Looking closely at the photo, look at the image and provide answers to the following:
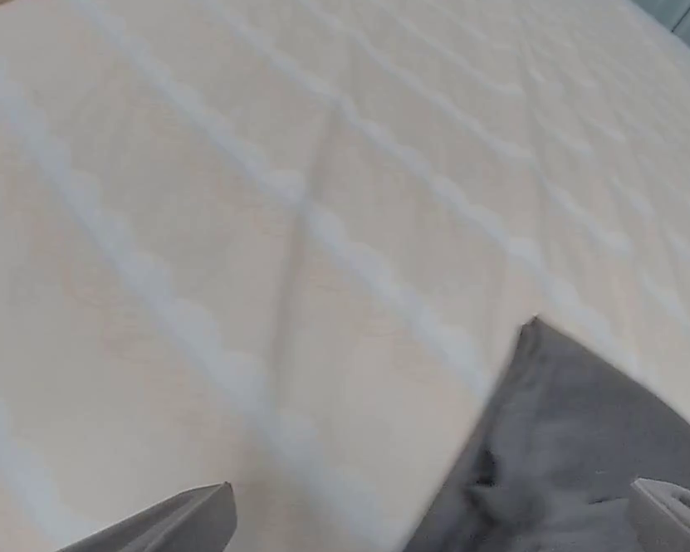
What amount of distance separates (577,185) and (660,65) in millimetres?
554

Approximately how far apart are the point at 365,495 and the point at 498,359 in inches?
3.41

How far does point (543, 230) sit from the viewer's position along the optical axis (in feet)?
0.791

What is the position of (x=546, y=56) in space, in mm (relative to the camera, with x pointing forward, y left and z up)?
(405, -211, 244)

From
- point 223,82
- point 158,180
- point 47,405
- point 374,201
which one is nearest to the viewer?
point 47,405

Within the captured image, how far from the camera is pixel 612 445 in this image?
167mm

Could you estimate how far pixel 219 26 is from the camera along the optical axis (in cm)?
27.3

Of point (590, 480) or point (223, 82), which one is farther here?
point (223, 82)

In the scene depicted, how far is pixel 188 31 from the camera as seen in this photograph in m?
0.260

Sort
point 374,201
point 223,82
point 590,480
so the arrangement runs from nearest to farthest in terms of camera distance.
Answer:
1. point 590,480
2. point 374,201
3. point 223,82

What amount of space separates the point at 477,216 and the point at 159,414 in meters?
0.183

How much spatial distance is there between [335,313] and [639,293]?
0.199m

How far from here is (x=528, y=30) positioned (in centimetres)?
43.7

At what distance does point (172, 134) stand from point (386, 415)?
0.554 feet

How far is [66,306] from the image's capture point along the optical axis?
15.0 cm

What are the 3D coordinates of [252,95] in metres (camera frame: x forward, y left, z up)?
(0.244, 0.056, 0.105)

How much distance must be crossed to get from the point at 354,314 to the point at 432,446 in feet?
0.203

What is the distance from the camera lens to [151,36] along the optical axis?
249 mm

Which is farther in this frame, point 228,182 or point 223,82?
point 223,82

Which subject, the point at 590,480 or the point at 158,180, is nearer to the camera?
the point at 590,480

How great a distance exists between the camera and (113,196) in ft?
0.595

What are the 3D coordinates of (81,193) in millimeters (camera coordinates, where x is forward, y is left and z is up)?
(177, 116, 35)

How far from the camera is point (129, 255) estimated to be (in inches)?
6.64
